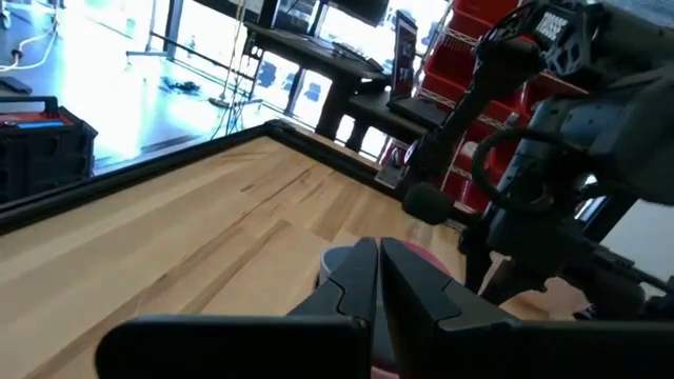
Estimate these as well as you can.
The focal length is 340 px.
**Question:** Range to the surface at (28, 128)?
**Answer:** 1.127 m.

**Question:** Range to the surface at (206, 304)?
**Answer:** 0.345 m.

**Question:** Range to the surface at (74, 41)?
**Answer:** 3.008 m.

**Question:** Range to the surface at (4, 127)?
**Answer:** 1.082 m.

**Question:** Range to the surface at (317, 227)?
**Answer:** 0.548 m.

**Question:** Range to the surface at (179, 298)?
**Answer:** 0.340 m.

